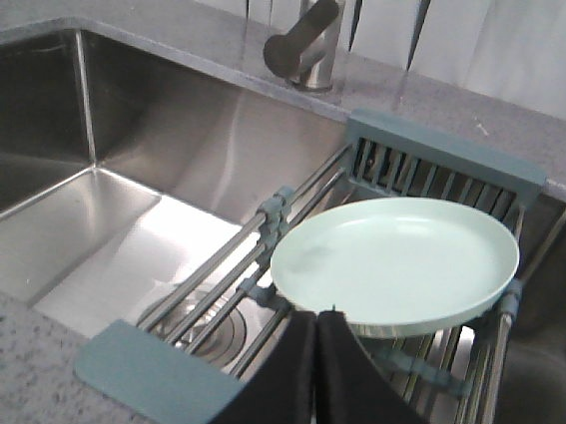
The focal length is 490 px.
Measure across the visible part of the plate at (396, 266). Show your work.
True span ≈ 17.4 cm
Opposite edges: (272, 276), (518, 258)
Span in the image = √((518 − 272)² + (276 − 258)²) = 247 px
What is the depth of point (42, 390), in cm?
21.7
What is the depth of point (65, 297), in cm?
52.1
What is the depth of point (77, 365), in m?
0.227
